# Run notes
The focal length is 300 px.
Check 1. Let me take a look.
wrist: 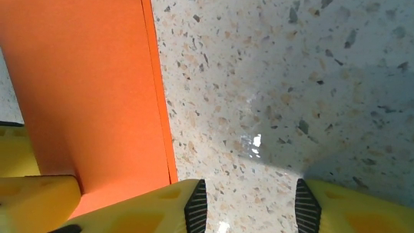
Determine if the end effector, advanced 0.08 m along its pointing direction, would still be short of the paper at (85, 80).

No.

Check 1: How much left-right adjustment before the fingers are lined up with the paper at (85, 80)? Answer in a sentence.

The lateral shift required before the jaws line up with the paper at (85, 80) is 0.073 m left.

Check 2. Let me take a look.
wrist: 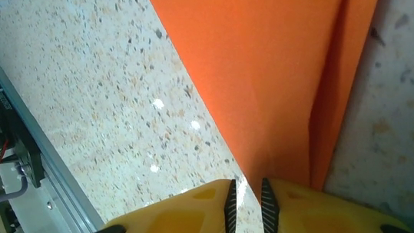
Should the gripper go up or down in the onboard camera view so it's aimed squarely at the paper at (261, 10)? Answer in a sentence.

In this camera frame, the fingers aim at the paper at (261, 10) once they move up.

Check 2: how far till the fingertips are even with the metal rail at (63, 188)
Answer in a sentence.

In the gripper's forward direction, the gap from the tips to the metal rail at (63, 188) measures 0.155 m.

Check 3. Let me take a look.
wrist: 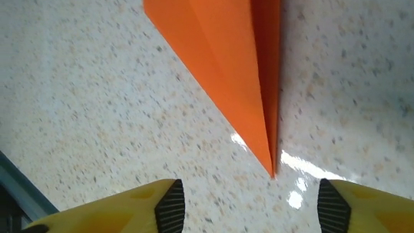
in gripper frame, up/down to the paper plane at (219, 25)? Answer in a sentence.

In the gripper frame, the vertical correction needed to align with the paper plane at (219, 25) is 0.033 m up.

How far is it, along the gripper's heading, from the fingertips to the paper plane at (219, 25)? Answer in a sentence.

The fingertips would draw level with the paper plane at (219, 25) after a forward move of 0.070 m.

